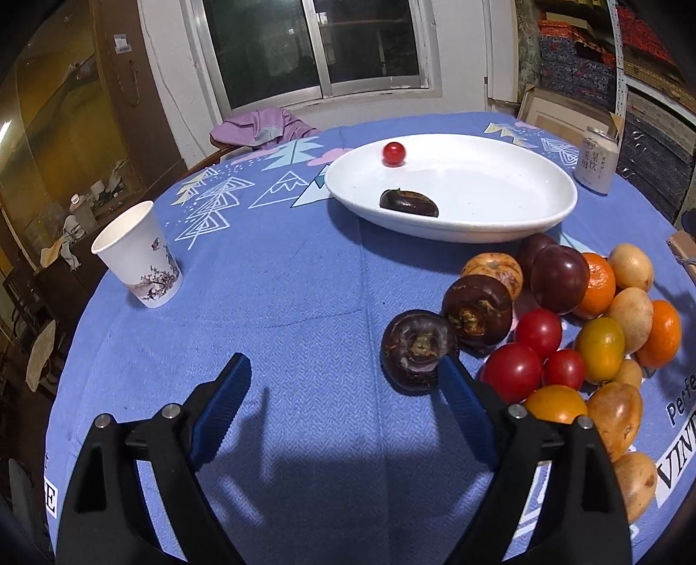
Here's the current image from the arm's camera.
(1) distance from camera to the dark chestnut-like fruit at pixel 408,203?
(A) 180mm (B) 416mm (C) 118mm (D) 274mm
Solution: A
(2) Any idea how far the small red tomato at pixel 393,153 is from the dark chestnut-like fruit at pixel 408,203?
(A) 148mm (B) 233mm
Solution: A
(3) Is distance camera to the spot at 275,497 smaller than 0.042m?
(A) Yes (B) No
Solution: B
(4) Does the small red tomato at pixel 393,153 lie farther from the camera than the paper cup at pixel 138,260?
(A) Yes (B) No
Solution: A
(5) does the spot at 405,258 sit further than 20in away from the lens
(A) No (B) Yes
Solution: A
